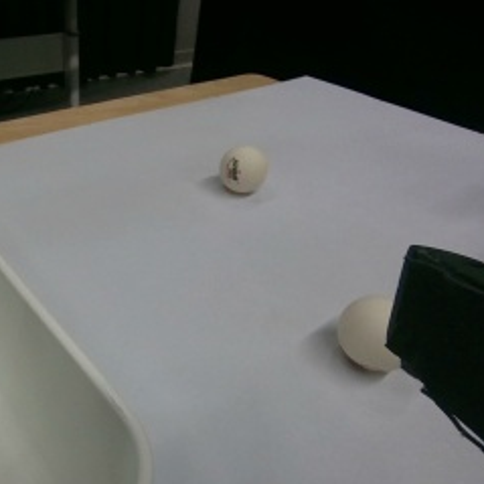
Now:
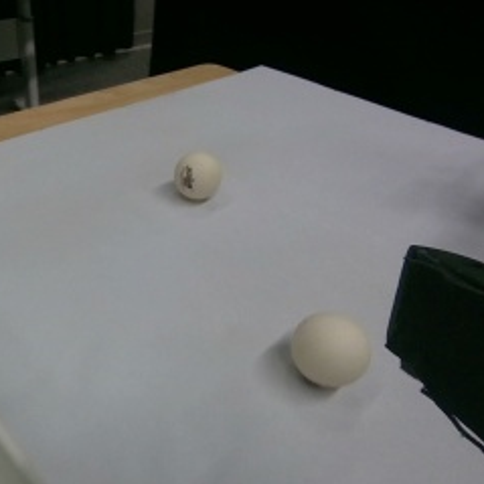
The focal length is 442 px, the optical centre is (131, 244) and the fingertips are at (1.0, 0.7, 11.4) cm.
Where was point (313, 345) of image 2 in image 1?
[360, 328]
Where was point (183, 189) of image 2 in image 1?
[228, 181]
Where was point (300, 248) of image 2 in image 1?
[345, 242]
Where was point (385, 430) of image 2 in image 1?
[437, 418]
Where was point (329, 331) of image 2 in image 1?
[376, 313]
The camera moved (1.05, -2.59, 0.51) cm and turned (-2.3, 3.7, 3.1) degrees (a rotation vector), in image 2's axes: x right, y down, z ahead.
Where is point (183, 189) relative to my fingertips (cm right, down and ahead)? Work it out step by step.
Same point in image 1: (228, 181)
Lens distortion: small
Without the rotation = (228, 181) rotated by (2.3, -3.7, -3.1) degrees = (195, 159)
Disparity in y = 159 - 189 = -30 px
Pixels from centre = 159 - 244 = -85 px
Depth = (focal length × move down - pixels from centre × move ahead) / disparity = (442 × (-2.59) - (-85) × 0.51) / (-30) = (-1144.78 - (-43.35)) / (-30) = -1101.43 / (-30) = 36.7 cm
Right of the camera = (x - centre x) × depth / focal length = (183 - 131) × 36.7 / 442 = 4.3 cm
Down from the camera = (y - centre y) × depth / focal length = (189 - 244) × 36.7 / 442 = -4.6 cm
From the fingertips = (right, down, depth) - fingertips = (4.3, -4.6, 36.7) - (1.0, 0.7, 11.4) = (3.3, -5.3, 25.3) cm
Would the fingertips close on that exact spot? no
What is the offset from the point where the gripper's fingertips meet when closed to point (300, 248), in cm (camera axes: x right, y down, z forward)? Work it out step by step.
Same point in image 1: (345, 242)
Lens distortion: small
Without the rotation = (345, 242) rotated by (2.3, -3.7, -3.1) degrees = (310, 214)
Disparity in y = 214 - 248 = -34 px
Pixels from centre = 214 - 244 = -30 px
Depth = (focal length × move down - pixels from centre × move ahead) / disparity = (442 × (-2.59) - (-30) × 0.51) / (-34) = (-1144.78 - (-15.3)) / (-34) = -1129.48 / (-34) = 33.2 cm
Right of the camera = (x - centre x) × depth / focal length = (300 - 131) × 33.2 / 442 = 12.7 cm
Down from the camera = (y - centre y) × depth / focal length = (248 - 244) × 33.2 / 442 = 0.3 cm
From the fingertips = (right, down, depth) - fingertips = (12.7, 0.3, 33.2) - (1.0, 0.7, 11.4) = (11.7, -0.4, 21.8) cm
Would the fingertips close on that exact spot? no
